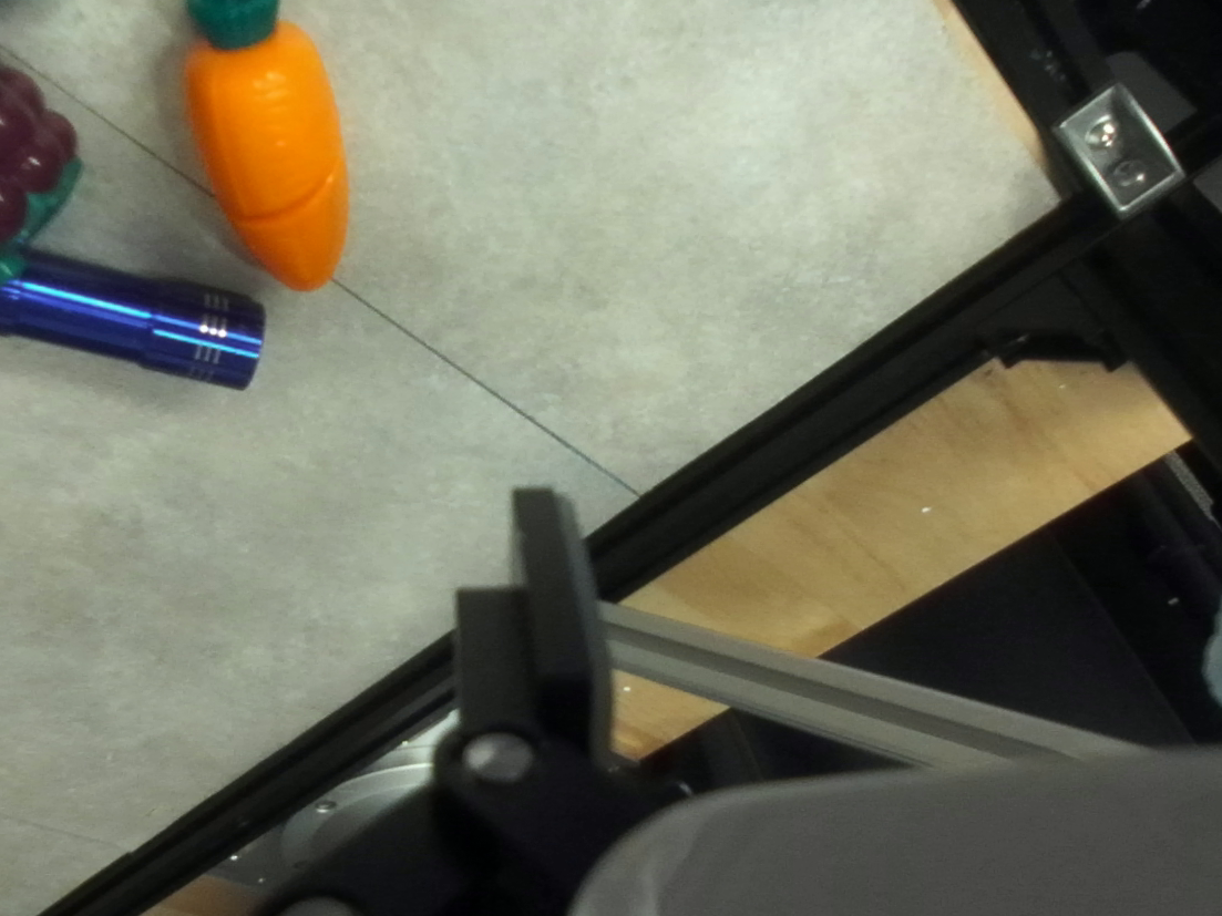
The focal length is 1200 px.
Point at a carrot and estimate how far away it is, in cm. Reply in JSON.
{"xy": [263, 111], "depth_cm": 26.6}
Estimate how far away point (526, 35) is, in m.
0.293
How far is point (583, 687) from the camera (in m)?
0.112
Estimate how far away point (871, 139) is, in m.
0.330
